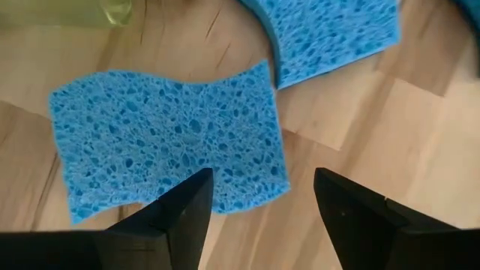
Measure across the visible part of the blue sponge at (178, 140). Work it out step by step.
True size ≈ 10.1 cm
Opposite edges: (58, 148), (280, 134)
Size in pixels = √((280 - 58)² + (148 - 134)²) = 222 px
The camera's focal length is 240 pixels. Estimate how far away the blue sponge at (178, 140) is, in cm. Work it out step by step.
Depth = focal length · true size / size in pixels = 240 · 10.1 / 222 = 10.9 cm
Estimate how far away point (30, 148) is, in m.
0.126
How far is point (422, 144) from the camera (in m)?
0.134
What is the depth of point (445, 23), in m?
0.135
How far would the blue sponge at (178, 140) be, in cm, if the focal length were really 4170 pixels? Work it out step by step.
Depth = focal length · true size / size in pixels = 4170 · 10.1 / 222 = 189.7 cm
